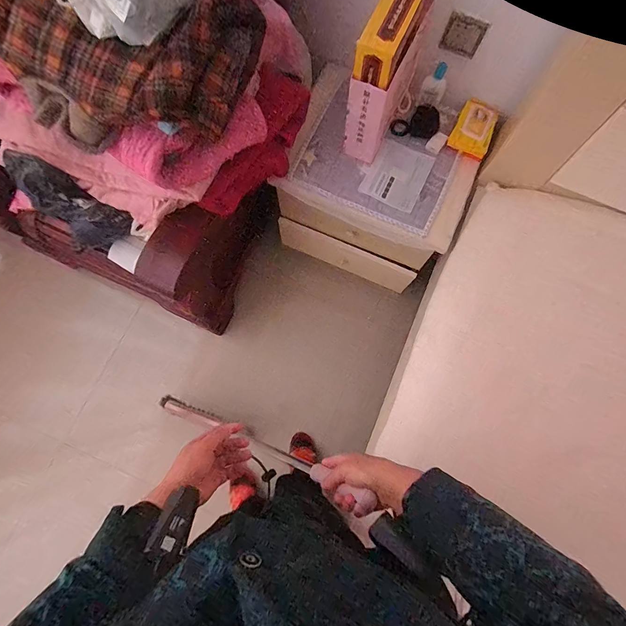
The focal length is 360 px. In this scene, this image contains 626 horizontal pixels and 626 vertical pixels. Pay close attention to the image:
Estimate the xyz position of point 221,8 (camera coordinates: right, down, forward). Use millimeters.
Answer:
(-149, -499, 579)

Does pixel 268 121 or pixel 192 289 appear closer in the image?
pixel 268 121

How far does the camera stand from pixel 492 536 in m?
0.329

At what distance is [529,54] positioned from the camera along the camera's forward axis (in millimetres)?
817

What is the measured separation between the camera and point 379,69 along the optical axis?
0.673m

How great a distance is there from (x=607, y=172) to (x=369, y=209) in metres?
0.539

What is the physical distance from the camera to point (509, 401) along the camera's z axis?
2.458 feet

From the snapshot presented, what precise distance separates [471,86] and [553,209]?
0.381 meters

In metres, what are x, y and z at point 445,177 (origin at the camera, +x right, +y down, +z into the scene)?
(0.346, -0.351, 0.917)

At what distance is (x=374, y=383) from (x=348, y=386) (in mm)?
123

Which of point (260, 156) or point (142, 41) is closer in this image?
point (142, 41)

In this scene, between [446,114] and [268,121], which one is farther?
[446,114]

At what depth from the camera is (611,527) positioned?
736 millimetres

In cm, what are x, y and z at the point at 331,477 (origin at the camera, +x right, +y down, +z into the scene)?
(2.6, 22.9, 50.4)

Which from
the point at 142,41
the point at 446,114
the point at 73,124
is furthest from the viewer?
the point at 446,114

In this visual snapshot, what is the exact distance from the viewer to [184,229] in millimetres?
786

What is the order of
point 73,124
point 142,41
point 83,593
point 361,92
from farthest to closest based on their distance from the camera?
1. point 361,92
2. point 73,124
3. point 142,41
4. point 83,593

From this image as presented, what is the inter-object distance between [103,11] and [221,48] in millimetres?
187

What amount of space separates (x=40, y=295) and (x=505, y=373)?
1.642 m

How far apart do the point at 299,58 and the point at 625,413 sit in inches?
42.88

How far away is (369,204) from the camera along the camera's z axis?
0.895m

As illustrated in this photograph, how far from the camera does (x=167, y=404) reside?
3.583ft

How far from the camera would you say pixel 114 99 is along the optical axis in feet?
1.975
